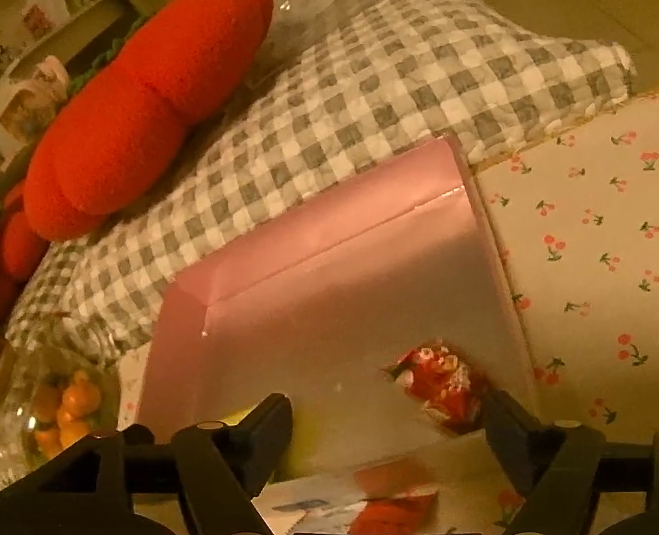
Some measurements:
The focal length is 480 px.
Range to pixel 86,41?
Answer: approx. 143.4 cm
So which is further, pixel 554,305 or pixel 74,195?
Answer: pixel 74,195
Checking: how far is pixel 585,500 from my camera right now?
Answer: approx. 6.0 cm
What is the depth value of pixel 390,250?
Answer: approx. 32.6 cm
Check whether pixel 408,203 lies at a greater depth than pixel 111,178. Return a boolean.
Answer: false
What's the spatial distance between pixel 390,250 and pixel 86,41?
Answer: approx. 164.0 cm
